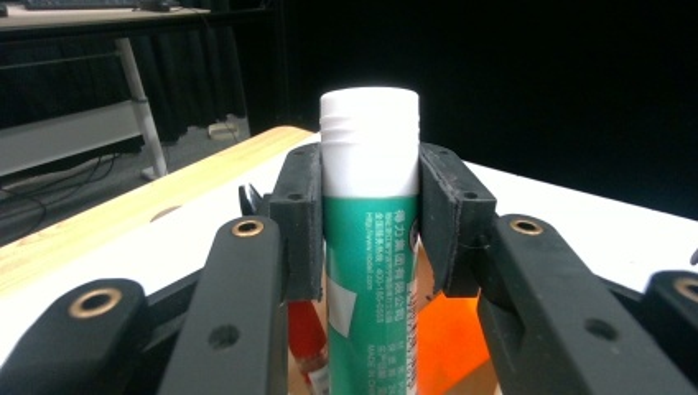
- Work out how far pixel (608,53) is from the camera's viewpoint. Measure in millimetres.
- 686 millimetres.
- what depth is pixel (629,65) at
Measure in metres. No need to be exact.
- 0.67 metres.
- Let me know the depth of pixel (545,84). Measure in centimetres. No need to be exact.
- 77 centimetres.
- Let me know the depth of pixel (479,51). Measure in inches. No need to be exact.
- 32 inches.
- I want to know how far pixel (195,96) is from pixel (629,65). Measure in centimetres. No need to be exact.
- 194 centimetres.
